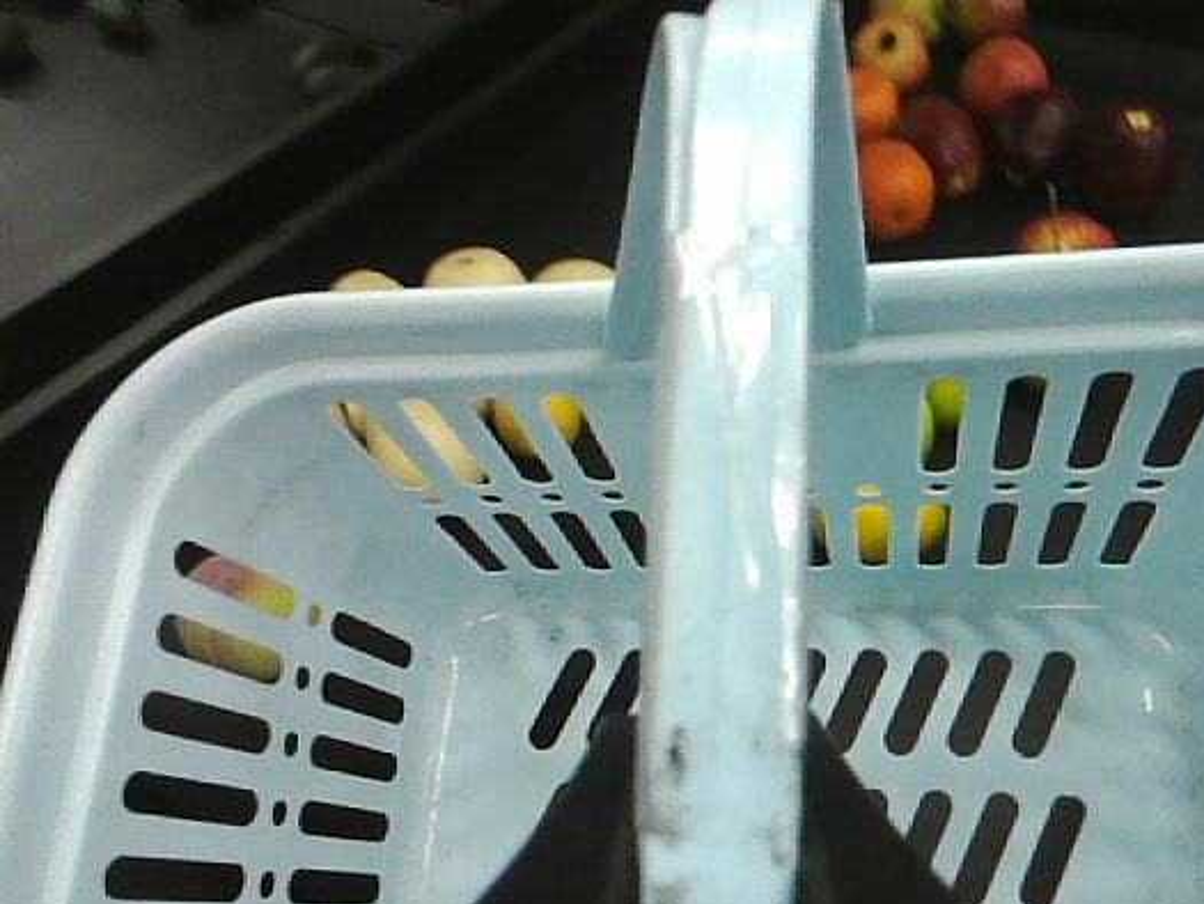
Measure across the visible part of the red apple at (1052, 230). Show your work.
Actual size ≈ 6.0 cm
Edge pixels: (1021, 230), (1108, 230)
Size in the image = 1108 - 1021 = 87 px
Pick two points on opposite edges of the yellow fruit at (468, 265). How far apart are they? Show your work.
Actual size ≈ 6.1 cm
Edge pixels: (429, 268), (513, 263)
Size in the image = sqrt((513 - 429)^2 + (268 - 263)^2) = 84 px
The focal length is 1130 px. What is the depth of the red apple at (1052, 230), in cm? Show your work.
Depth = focal length * actual size / size in the image = 1130 * 6.0 / 87 = 77.9 cm
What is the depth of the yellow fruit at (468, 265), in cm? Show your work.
Depth = focal length * actual size / size in the image = 1130 * 6.1 / 84 = 82.1 cm
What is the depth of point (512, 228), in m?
0.996
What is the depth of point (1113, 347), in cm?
21.6
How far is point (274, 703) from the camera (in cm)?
28.1
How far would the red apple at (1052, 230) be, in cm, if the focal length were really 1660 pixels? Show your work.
Depth = focal length * actual size / size in the image = 1660 * 6.0 / 87 = 114.5 cm
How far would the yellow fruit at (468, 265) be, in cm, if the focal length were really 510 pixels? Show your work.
Depth = focal length * actual size / size in the image = 510 * 6.1 / 84 = 37.0 cm
